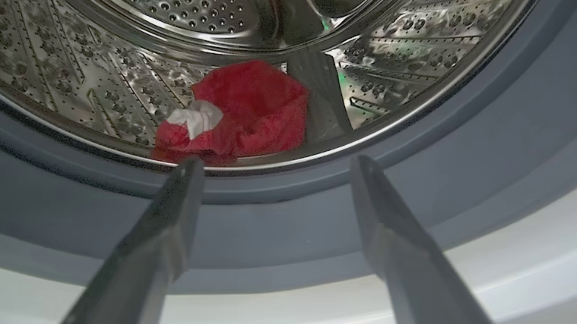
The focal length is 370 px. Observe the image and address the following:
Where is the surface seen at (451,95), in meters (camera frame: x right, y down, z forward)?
(0.097, -0.039, 0.218)

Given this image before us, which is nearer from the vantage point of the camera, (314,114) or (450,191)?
(450,191)

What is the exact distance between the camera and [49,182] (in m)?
0.19

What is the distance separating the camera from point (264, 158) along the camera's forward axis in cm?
26.6

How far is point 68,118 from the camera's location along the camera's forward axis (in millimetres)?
229

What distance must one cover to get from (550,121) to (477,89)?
0.159 ft

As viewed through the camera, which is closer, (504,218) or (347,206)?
(504,218)

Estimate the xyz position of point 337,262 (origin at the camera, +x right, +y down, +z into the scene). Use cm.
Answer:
(2.6, 5.4, 20.1)

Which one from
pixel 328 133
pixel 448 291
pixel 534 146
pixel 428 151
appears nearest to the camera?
pixel 448 291

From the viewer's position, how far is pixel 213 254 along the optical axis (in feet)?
0.68

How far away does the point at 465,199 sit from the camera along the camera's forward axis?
180mm

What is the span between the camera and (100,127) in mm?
243

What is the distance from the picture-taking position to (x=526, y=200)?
16.1cm

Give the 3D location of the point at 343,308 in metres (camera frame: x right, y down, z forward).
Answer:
(0.038, 0.100, 0.256)

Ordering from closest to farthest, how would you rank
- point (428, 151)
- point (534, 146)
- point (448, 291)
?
1. point (448, 291)
2. point (534, 146)
3. point (428, 151)

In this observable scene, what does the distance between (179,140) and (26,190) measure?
0.10 meters

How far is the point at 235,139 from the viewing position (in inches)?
10.51

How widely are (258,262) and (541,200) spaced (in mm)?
139

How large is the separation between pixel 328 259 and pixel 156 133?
150 mm

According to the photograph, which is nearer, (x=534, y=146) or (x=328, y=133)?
(x=534, y=146)

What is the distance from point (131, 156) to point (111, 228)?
56 mm

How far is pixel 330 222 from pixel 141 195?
0.375ft

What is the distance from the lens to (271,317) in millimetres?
265
